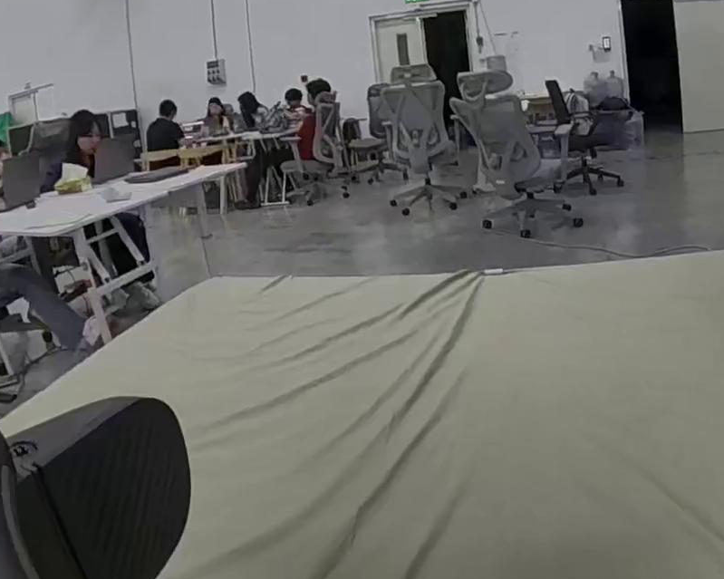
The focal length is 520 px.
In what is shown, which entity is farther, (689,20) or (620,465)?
(689,20)

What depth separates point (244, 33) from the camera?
21.914 feet

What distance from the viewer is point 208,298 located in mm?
1496

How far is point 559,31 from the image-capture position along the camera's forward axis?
5.476 metres

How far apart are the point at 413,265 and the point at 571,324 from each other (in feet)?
6.404

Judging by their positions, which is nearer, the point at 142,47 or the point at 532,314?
the point at 532,314

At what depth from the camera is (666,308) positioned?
0.988 metres

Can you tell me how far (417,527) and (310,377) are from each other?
44.2 cm

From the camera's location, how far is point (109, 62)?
7056 mm

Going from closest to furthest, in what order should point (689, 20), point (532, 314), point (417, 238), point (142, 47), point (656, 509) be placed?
point (656, 509)
point (532, 314)
point (417, 238)
point (689, 20)
point (142, 47)

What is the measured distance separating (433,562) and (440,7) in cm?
669.1

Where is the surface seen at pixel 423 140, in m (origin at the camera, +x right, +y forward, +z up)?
(0.525, 4.366, 1.294)

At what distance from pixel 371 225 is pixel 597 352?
3007 mm

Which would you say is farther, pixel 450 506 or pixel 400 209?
pixel 400 209

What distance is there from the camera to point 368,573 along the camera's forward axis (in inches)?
23.20

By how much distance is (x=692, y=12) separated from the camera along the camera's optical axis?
465.0cm

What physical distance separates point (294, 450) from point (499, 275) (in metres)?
0.739

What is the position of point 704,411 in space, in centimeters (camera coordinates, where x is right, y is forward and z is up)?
(50.9, 68.0, -22.3)

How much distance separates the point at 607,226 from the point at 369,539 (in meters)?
2.888

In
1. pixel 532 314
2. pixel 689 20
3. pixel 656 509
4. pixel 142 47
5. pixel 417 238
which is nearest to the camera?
pixel 656 509

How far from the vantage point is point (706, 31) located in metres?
4.690

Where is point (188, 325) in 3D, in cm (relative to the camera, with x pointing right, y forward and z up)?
(-45.6, 134.5, -11.0)

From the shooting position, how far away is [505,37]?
5.773 meters
